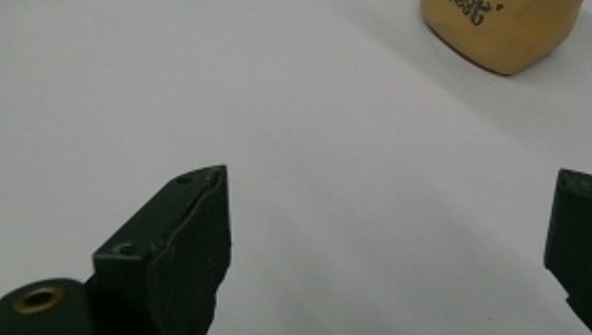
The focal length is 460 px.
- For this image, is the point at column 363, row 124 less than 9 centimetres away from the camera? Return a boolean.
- False
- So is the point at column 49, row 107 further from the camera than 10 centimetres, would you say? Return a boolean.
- True
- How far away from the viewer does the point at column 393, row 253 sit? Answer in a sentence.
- From the viewpoint of this photo, the point at column 393, row 253 is 17.8 centimetres away.
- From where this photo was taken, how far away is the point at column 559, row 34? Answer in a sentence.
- Along the camera's viewing axis, the point at column 559, row 34 is 22.1 centimetres out.
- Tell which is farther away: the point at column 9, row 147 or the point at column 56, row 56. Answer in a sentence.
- Between the point at column 9, row 147 and the point at column 56, row 56, the object deeper in the scene is the point at column 56, row 56.
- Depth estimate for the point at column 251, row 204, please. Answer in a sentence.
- Relative to the camera, the point at column 251, row 204 sits at a depth of 19.3 centimetres.
